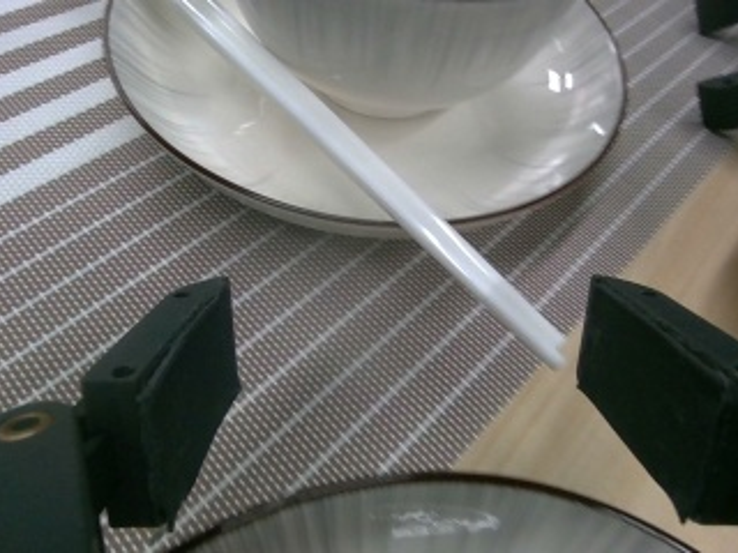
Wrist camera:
Report the depth value at the surface at x=476, y=176. The depth is 177 mm.
Report the depth value at the striped mat at x=44, y=231. The depth is 154 mm.
Report the depth value at the white chopstick at x=367, y=173. The depth is 130 mm.
Report the depth value at the surface at x=434, y=406. The depth is 142 mm.
Report the depth value at the plate at x=566, y=127. The depth is 182 mm.
Report the depth value at the surface at x=554, y=185. The depth is 152 mm.
Check whether the distance from the camera to the surface at x=434, y=61 is below 220 mm. True or false? True
